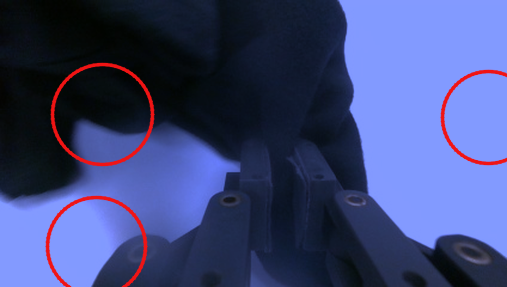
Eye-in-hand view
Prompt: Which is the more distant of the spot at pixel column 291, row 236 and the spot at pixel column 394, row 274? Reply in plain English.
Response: Of the spot at pixel column 291, row 236 and the spot at pixel column 394, row 274, the camera is farther from the spot at pixel column 291, row 236.

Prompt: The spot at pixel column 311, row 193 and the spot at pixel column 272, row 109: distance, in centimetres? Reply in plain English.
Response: The real-world distance between the spot at pixel column 311, row 193 and the spot at pixel column 272, row 109 is approximately 3.6 cm.

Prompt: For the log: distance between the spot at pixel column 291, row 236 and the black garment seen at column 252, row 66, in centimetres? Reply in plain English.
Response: The distance of the spot at pixel column 291, row 236 from the black garment seen at column 252, row 66 is about 6.3 cm.

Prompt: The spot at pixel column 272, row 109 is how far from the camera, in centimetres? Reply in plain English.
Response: Measured from the camera, the spot at pixel column 272, row 109 is 9.8 cm away.

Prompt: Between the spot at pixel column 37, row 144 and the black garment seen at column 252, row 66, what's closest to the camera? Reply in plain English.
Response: Between the spot at pixel column 37, row 144 and the black garment seen at column 252, row 66, the one that comes first in depth is the black garment seen at column 252, row 66.

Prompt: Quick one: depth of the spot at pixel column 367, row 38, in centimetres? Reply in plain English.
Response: The distance from the camera to the spot at pixel column 367, row 38 comes out to 17.4 cm.

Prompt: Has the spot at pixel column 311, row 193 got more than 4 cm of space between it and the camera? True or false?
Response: true

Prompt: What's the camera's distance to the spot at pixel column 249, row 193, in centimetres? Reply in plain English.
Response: The camera is separated from the spot at pixel column 249, row 193 by 7.7 cm.

